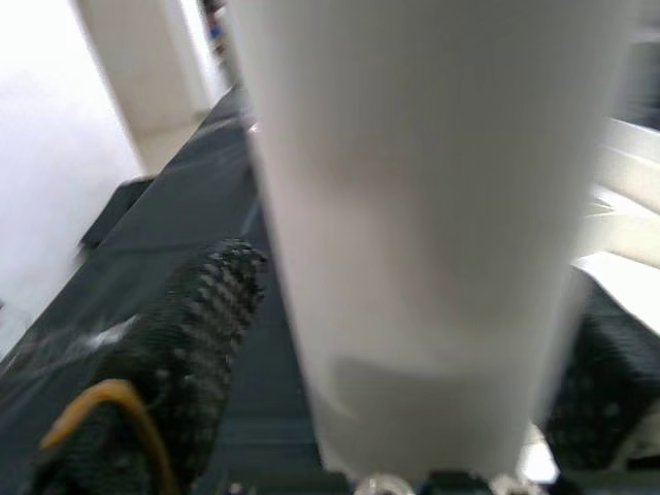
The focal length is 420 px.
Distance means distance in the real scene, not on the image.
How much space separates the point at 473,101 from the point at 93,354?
25.1cm

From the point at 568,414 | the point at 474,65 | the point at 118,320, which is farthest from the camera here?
the point at 118,320

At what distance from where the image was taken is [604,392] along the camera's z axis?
0.063 metres

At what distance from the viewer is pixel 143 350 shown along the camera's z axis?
62 mm

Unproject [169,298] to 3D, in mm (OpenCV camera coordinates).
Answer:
(-27, 10, 70)

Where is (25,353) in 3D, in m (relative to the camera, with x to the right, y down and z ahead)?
(-0.176, 0.064, 0.240)

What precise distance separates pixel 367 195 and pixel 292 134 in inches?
0.56

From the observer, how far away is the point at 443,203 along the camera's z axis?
0.056 meters

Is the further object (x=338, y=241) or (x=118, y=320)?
(x=118, y=320)

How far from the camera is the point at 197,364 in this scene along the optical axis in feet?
0.218

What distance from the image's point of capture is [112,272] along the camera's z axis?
303mm

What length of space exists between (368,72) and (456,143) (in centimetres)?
1.4

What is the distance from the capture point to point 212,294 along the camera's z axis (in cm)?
7.5

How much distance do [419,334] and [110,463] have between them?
49 millimetres

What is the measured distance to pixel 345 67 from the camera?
51 millimetres

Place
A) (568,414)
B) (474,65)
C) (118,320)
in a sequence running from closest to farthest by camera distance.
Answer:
(474,65) → (568,414) → (118,320)

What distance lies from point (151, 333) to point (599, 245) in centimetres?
27.0

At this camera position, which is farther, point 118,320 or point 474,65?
point 118,320

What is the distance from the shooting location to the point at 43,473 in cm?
5.4

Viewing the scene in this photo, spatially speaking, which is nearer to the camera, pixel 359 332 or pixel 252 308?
pixel 359 332

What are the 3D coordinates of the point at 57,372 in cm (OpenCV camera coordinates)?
(-14.8, 7.1, 22.5)

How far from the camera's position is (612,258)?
0.246 metres
